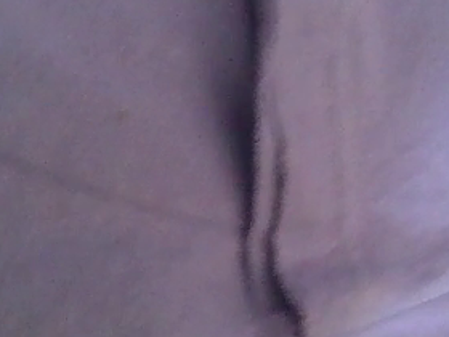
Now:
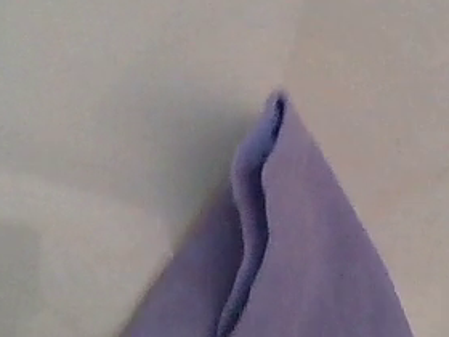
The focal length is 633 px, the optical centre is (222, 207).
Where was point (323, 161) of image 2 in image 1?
out of view
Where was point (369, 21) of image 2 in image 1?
out of view
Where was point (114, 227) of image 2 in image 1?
out of view
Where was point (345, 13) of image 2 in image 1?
out of view
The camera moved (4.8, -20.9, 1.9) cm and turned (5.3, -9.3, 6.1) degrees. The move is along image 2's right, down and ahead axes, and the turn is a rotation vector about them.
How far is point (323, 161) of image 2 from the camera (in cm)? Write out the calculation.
Match in image 1: out of view, so can't triangulate
Estimated depth ≈ 16.5 cm
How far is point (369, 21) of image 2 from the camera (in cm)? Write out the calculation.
Match in image 1: out of view, so can't triangulate
Estimated depth ≈ 17.5 cm
